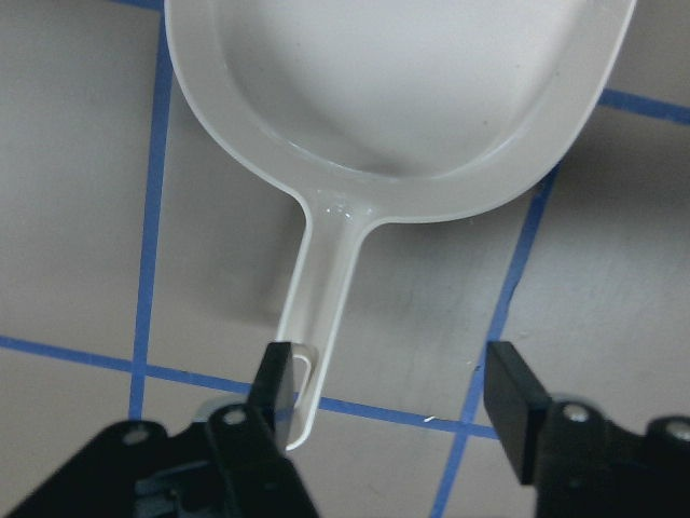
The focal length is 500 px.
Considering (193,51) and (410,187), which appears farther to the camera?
(410,187)

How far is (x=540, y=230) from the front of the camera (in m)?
0.312

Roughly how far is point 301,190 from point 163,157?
103 mm

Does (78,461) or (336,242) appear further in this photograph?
(336,242)

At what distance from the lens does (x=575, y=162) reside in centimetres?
30.2

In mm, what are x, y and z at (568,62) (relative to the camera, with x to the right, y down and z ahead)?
(116, -104, 265)

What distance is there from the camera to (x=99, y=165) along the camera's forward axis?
0.307m

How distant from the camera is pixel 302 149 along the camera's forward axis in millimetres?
287

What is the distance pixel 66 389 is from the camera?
13.39 inches

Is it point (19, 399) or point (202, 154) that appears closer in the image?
point (202, 154)

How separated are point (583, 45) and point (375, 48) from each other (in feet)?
0.357

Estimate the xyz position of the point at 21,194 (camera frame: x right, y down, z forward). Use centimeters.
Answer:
(-20.5, -3.9, 31.1)

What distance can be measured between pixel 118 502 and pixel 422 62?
0.251 metres

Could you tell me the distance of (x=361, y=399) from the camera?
1.112 ft

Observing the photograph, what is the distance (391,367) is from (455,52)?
0.197 m

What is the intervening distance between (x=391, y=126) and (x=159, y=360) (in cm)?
21.6

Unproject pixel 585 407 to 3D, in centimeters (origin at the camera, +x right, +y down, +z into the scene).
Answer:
(5.1, 3.2, 10.8)

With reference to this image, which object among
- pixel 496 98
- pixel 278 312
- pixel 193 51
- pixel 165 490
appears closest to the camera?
pixel 165 490

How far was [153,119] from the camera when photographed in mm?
301

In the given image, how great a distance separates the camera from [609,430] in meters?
0.104

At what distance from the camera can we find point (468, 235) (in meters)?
0.313

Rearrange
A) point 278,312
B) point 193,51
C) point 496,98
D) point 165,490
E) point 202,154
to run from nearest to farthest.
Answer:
point 165,490, point 193,51, point 496,98, point 202,154, point 278,312

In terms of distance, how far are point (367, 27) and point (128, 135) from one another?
0.512 ft
